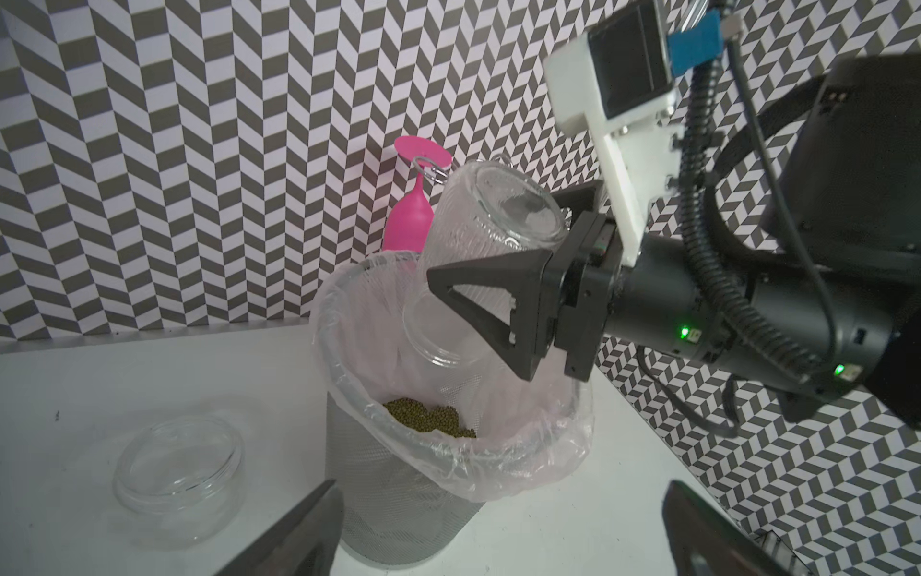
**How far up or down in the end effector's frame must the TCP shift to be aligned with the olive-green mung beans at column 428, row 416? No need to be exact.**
23cm down.

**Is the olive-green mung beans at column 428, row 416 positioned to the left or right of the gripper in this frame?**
Left.

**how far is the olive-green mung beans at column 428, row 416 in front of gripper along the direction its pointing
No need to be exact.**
~26cm.

